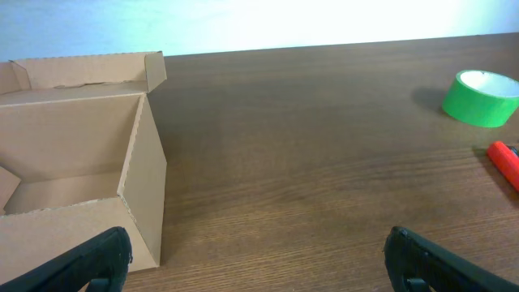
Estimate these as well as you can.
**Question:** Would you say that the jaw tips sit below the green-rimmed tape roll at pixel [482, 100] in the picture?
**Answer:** Yes

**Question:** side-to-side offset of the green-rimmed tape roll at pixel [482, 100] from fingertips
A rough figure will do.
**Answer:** 12 inches to the right

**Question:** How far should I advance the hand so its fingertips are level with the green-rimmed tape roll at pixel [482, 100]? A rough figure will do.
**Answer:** Approximately 12 inches

